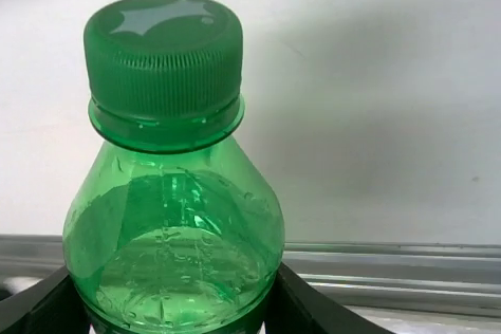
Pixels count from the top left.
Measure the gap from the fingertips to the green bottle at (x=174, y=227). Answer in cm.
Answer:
Something like 5.7 cm.
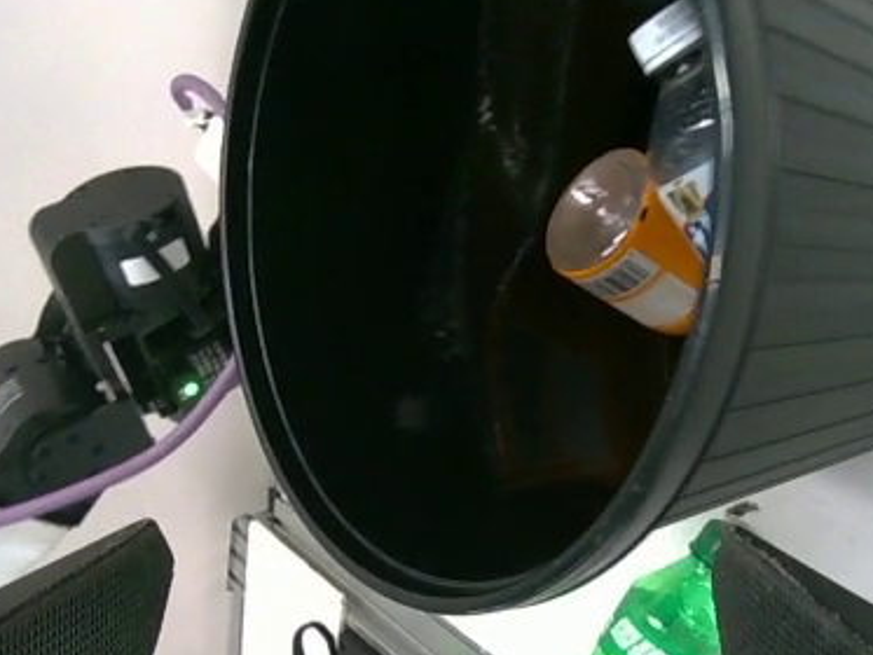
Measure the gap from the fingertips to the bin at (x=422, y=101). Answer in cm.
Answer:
Something like 26.9 cm.
